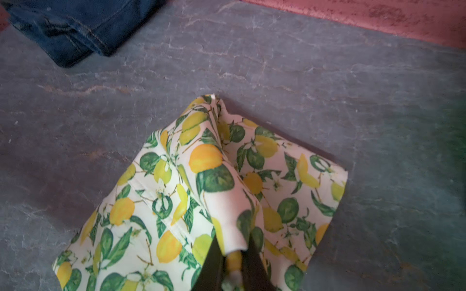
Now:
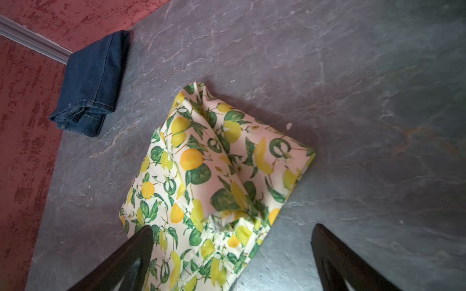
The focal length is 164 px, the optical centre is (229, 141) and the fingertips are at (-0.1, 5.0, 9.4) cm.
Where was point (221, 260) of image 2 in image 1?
out of view
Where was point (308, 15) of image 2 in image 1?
[356, 115]
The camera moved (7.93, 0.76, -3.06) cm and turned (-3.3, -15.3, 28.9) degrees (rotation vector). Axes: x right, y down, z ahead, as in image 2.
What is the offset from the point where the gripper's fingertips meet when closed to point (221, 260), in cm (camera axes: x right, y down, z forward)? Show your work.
Match in image 1: out of view, so can't triangulate
Depth ≈ 17.4 cm
Right of the camera ≈ -0.9 cm
Down from the camera ≈ 11.9 cm
Offset = (right, down, depth) − fingertips = (-0.9, 11.9, 17.4) − (-0.1, 5.0, 9.4) = (-0.8, 6.9, 8.0) cm
Between the fingers? no
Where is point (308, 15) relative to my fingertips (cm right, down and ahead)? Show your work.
Match in image 1: (356, 115)
Lens distortion: small
Without the rotation = (356, 115) rotated by (3.3, 15.3, -28.9) degrees = (405, 6)
Shift in x = 405 − 308 = 97 px
Pixels from centre = 405 − 229 = 176 px
Depth = (focal length × move right − pixels from centre × move ahead) / shift = (164 × 7.93 − 176 × (-3.06)) / 97 = (1300.52 − (-538.56)) / 97 = 1839.08 / 97 = 19.0 cm
Right of the camera ≈ 9.2 cm
Down from the camera ≈ -13.7 cm
Offset = (right, down, depth) − fingertips = (9.2, -13.7, 19.0) − (-0.1, 5.0, 9.4) = (9.3, -18.7, 9.6) cm
Between the fingers? no
